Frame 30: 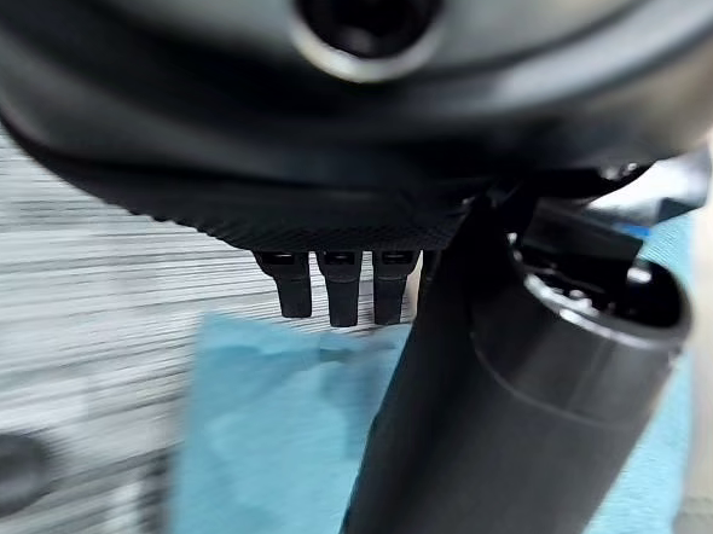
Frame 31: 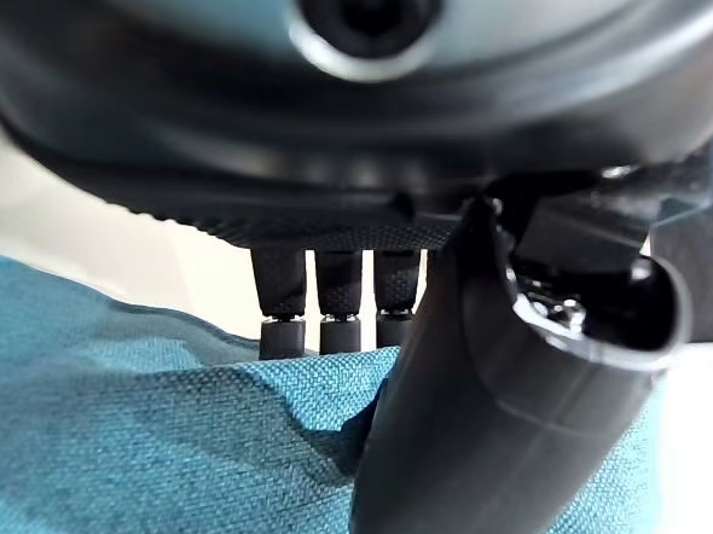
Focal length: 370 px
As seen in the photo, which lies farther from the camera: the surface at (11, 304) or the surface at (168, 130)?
surface at (11, 304)

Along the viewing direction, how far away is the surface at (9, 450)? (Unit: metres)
0.099

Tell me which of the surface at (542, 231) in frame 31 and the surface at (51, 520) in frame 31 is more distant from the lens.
surface at (51, 520) in frame 31

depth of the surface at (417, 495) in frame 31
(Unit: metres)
0.071

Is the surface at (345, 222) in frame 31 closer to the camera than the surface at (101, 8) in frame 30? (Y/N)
N

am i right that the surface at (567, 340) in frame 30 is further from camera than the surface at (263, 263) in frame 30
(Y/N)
N

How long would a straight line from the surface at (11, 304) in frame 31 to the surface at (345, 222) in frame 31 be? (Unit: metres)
0.119

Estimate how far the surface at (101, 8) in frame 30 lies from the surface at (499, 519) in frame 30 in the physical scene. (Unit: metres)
0.094

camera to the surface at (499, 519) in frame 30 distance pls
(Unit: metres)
0.061

